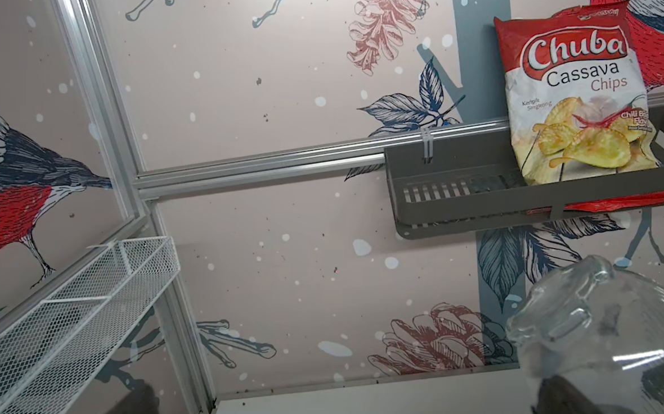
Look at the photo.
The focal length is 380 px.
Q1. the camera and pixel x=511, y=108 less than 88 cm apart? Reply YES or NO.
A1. YES

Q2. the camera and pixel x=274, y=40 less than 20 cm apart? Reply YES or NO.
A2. NO

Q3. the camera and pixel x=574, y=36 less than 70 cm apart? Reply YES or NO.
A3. YES

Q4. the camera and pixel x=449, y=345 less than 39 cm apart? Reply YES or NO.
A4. NO

